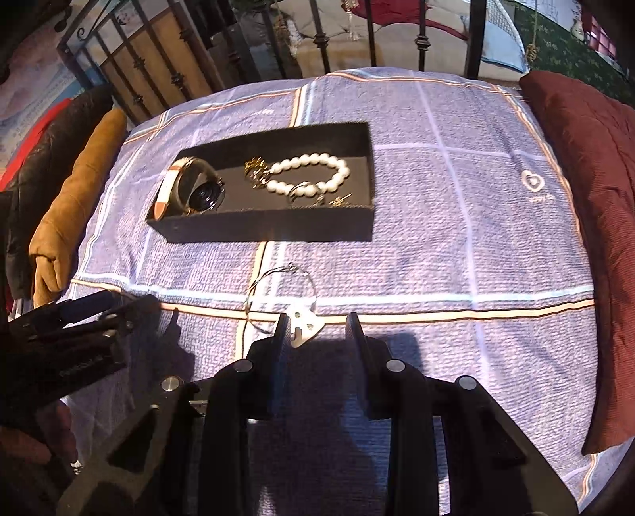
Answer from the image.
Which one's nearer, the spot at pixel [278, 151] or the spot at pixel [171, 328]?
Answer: The spot at pixel [171, 328].
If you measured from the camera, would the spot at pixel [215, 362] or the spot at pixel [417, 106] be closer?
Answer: The spot at pixel [215, 362] is nearer.
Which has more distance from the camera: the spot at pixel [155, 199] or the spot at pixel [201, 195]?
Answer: It would be the spot at pixel [201, 195].
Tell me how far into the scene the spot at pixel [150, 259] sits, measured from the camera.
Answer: Somewhere near 8.2 inches.
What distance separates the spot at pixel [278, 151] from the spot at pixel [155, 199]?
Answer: Estimated: 5.1 inches.
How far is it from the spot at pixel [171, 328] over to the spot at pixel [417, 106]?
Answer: It's about 13.8 inches.
